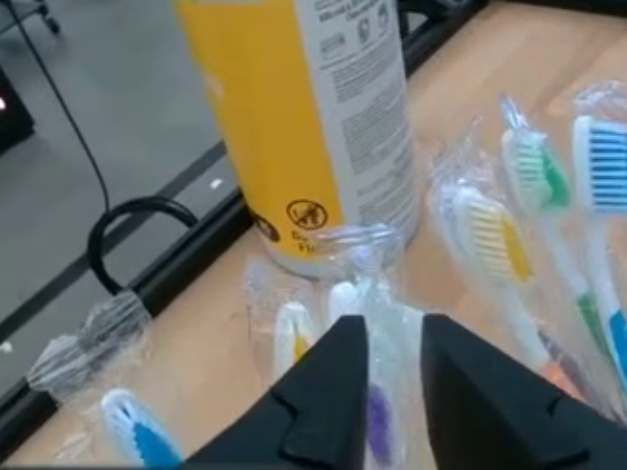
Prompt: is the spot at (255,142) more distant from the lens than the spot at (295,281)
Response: no

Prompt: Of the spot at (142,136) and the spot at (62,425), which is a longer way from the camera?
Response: the spot at (142,136)

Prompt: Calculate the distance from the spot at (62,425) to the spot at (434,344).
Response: 12.5 inches

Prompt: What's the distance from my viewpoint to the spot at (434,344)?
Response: 3.7 inches

